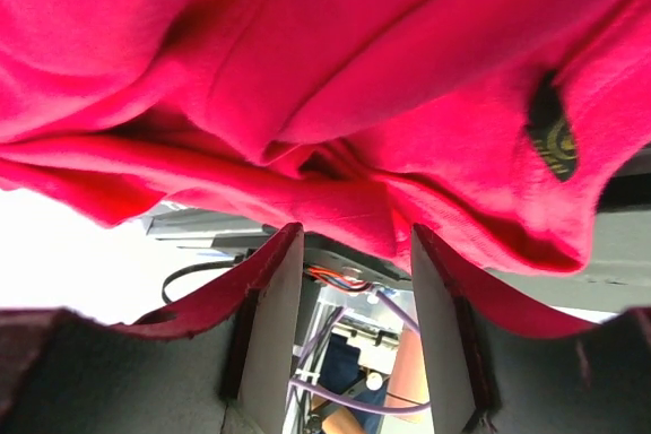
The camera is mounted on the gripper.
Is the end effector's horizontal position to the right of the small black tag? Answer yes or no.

No

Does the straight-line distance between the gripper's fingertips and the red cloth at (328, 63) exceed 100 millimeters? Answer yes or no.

No

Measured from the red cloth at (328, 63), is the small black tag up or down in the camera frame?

down

